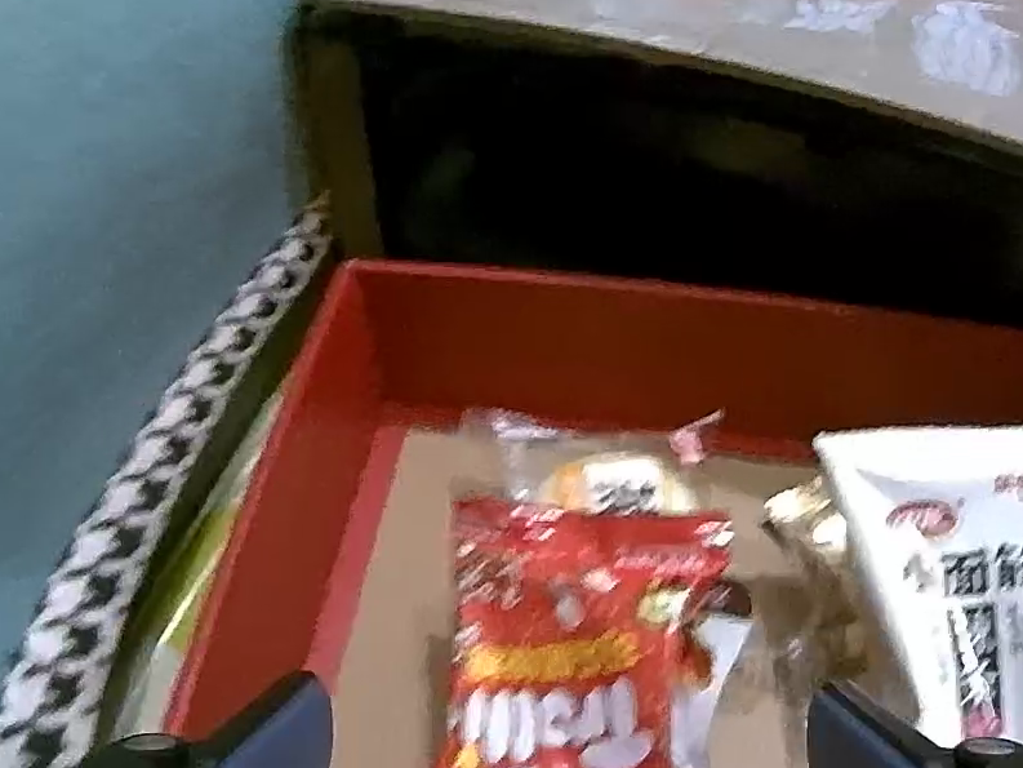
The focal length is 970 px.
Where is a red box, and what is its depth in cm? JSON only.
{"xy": [401, 350], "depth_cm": 33.8}
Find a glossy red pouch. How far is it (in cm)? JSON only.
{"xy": [574, 647], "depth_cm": 24.4}
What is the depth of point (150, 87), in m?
0.25
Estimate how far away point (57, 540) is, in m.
0.22
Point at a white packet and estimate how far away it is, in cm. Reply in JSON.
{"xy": [953, 513], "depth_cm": 25.9}
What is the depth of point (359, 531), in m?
0.33
